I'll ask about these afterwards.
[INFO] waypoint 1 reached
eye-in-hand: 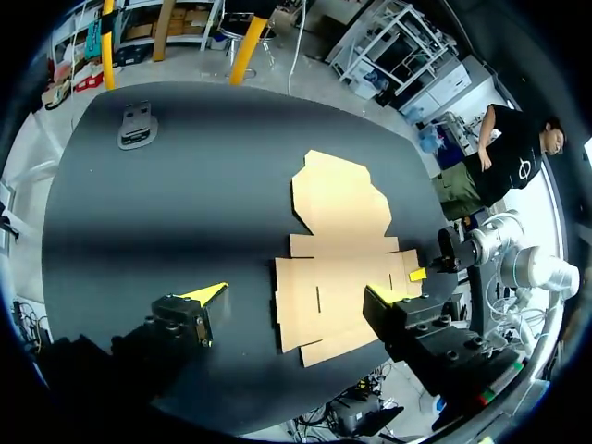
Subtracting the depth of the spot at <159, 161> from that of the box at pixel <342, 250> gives 10 cm.
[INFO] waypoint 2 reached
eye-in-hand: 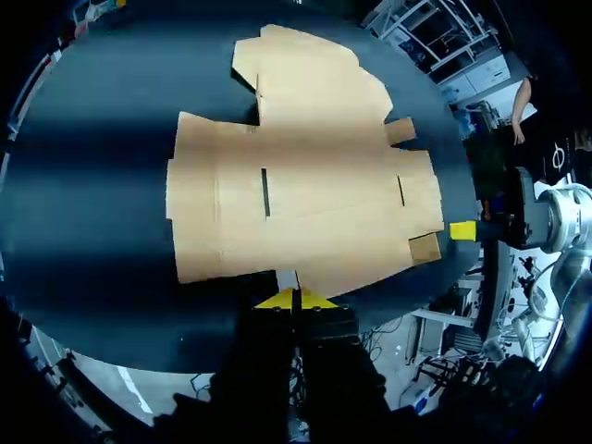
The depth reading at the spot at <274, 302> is 9 cm.
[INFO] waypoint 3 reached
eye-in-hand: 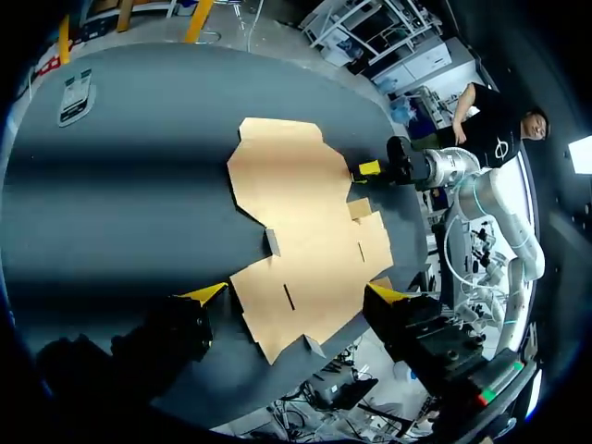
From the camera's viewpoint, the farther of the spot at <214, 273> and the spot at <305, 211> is the spot at <305, 211>.
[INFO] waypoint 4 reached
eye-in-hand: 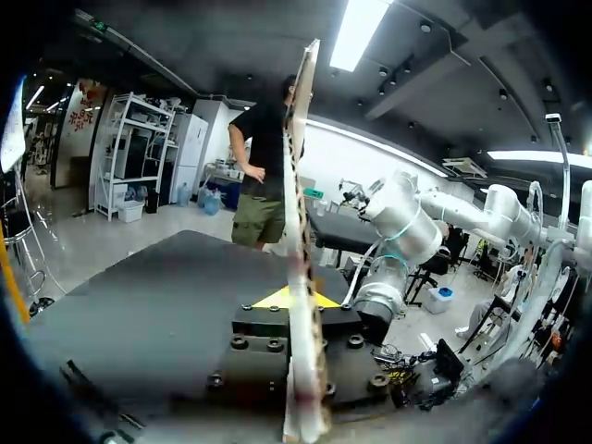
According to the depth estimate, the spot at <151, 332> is 23 cm from the camera.
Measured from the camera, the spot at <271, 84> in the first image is 166 cm away.
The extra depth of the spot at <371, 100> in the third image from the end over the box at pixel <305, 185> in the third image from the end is 7 cm.
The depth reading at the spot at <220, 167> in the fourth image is 441 cm.
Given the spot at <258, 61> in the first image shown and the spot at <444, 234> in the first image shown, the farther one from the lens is the spot at <258, 61> in the first image shown.
